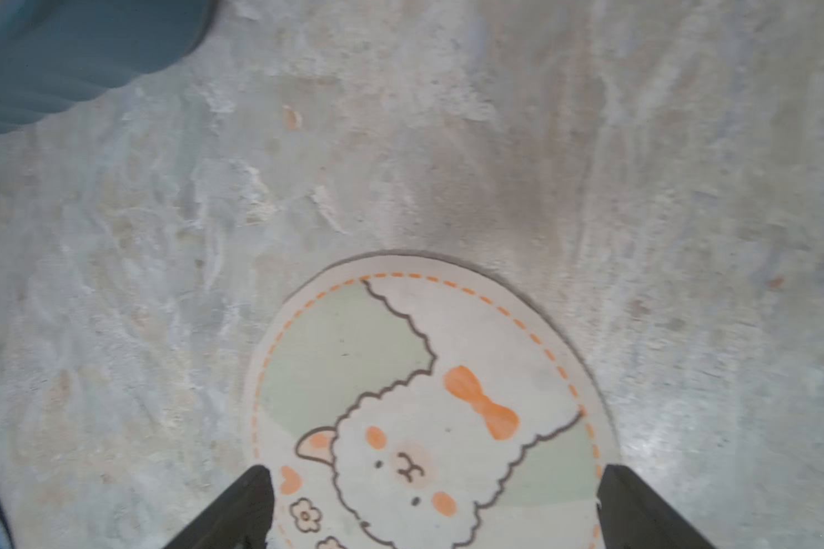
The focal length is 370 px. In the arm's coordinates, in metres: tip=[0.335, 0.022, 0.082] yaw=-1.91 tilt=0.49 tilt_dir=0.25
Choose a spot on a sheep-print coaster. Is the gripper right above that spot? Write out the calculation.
Sheep-print coaster: pixel (426, 423)
Going straight down, the gripper lands at: (485, 379)
Error right in the image ≈ -0.026 m
Error up in the image ≈ -0.022 m
Image right, in the arm's axes = (cos(yaw), sin(yaw)) = (cos(-1.91), sin(-1.91)) = (-0.333, -0.943)
Image up, in the arm's axes = (-sin(yaw), cos(yaw)) = (0.943, -0.333)
Move = error right * image right + error up * image up = -0.026 * (-0.333, -0.943) + (-0.022) * (0.943, -0.333) = (-0.012, 0.032) m
New position = tip + move = (0.335, 0.022) + (-0.012, 0.032) = (0.323, 0.054) m
Distance to move = sqrt((-0.012)^2 + 0.032^2) = 0.034 m
Lined up (within 0.02 m)? 0.034 >= 0.02, so no
